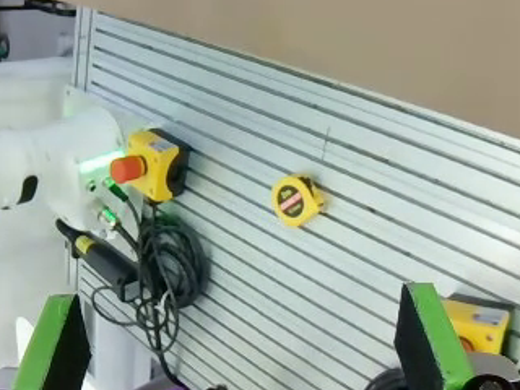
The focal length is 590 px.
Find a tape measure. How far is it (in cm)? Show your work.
Pixel: (294, 194)
Edge pixels: (282, 180), (308, 219)
Apparent span = √((308 − 282)² + (219 − 180)²) = 47 px
Real span ≈ 5.6 cm
Distance from the camera = focal length × real span ÷ apparent span = 590 × 5.6 ÷ 47 = 70.3 cm
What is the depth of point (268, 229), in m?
0.754
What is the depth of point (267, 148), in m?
0.735
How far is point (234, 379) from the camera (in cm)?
84.5
